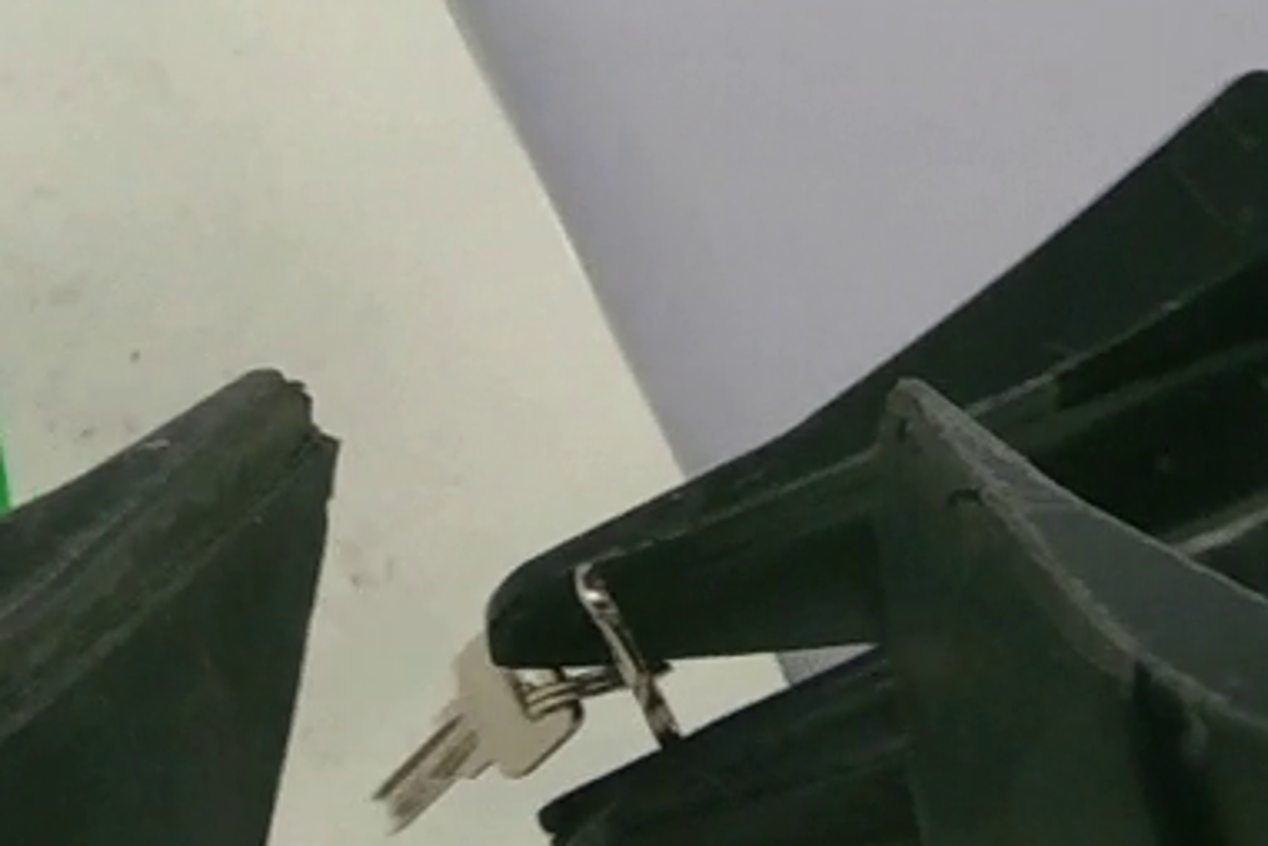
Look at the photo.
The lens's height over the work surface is 456 mm.
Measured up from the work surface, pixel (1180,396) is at 405 mm.
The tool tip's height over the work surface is 369 mm.
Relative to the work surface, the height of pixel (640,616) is 349 mm.
